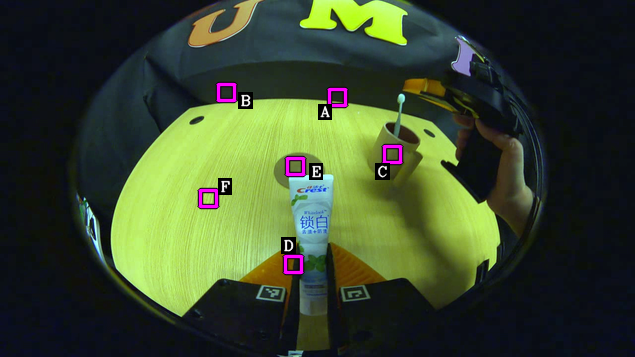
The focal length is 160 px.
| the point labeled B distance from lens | 39.7 cm |
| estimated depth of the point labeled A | 44.5 cm |
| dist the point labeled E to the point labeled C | 16.1 cm |
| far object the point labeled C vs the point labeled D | The point labeled C |
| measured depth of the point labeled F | 20.7 cm |
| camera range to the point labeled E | 26.3 cm |
